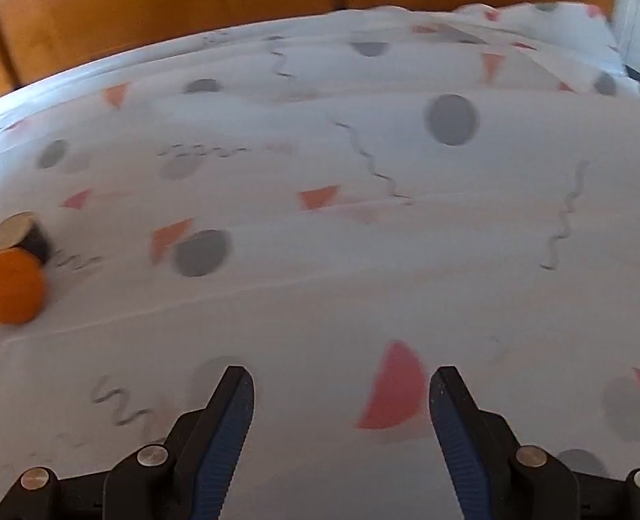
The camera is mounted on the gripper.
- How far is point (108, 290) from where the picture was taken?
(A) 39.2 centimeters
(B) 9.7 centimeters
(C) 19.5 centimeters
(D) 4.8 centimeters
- C
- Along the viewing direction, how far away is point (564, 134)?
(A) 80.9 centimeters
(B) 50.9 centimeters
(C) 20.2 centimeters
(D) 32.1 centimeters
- C
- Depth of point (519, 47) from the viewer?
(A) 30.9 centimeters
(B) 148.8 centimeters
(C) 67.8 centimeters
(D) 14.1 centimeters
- A
